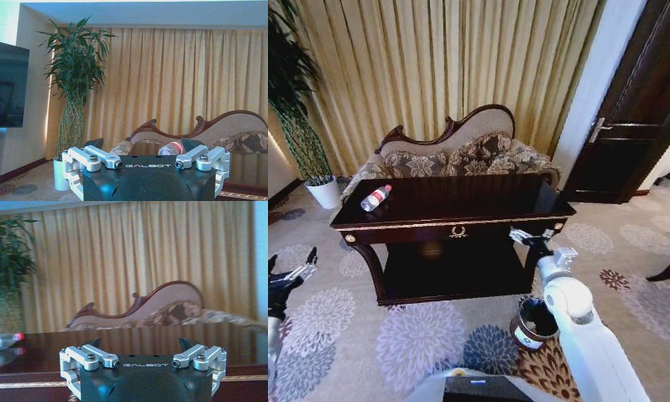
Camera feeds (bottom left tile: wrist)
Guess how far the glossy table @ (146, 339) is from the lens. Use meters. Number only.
0.64

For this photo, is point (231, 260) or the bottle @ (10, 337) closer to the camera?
bottle @ (10, 337)

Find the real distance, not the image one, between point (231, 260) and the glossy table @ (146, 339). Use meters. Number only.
2.43

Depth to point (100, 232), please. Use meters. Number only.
2.51

